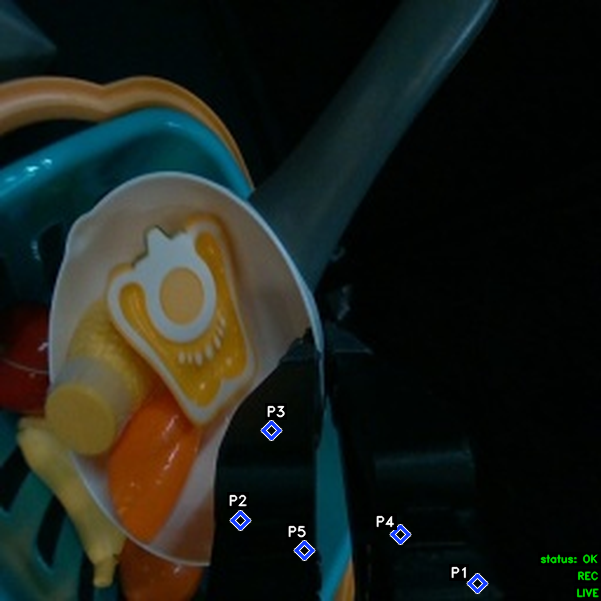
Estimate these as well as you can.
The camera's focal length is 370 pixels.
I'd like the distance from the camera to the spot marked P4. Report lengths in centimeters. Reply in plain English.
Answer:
The spot marked P4 sits about 7.1 cm away.
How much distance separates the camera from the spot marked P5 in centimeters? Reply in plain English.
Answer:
7.0 cm from the camera.
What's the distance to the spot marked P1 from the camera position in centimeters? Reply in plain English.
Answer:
About 6.5 cm.
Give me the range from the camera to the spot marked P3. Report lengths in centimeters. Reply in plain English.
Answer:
Roughly 8.1 cm.
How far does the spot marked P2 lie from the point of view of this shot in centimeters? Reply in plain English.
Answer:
About 7.1 cm from the camera.
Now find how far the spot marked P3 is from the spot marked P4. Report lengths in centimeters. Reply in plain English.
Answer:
They're about 3.0 cm apart.
